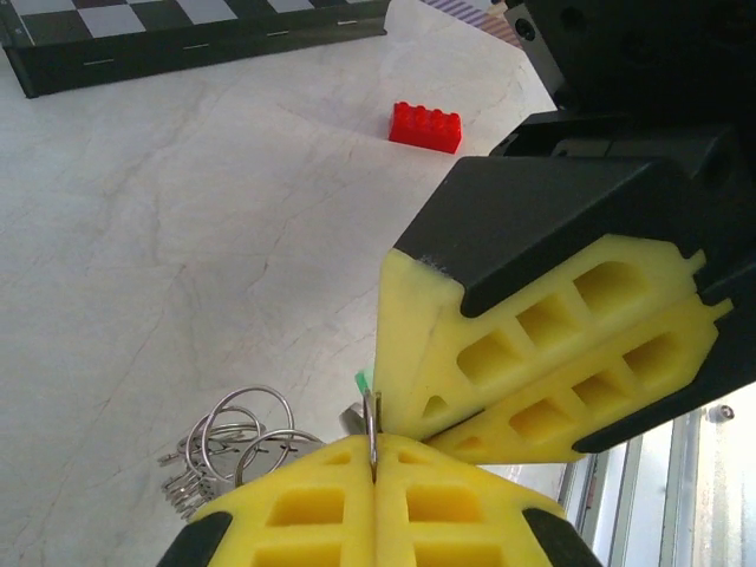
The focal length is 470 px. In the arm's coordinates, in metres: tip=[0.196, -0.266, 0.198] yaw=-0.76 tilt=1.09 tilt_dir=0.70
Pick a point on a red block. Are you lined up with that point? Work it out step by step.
Red block: pixel (418, 126)
Spot straight below the gripper: (304, 555)
Offset right in the image ≈ 0.073 m
Offset up in the image ≈ 0.328 m
Image right, in the arm's axes = (cos(yaw), sin(yaw)) = (cos(-0.76), sin(-0.76)) = (0.725, -0.689)
Image up, in the arm's axes = (-sin(yaw), cos(yaw)) = (0.689, 0.725)
Move = offset right × image right + offset up × image up = 0.073 × (0.725, -0.689) + 0.328 × (0.689, 0.725) = (0.279, 0.188) m
New position = tip + move = (0.196, -0.266) + (0.279, 0.188) = (0.475, -0.078) m
Length of the move = √(0.279² + 0.188²) = 0.336 m
Lined up (within 0.02 m)? 0.336 ≥ 0.02, so no
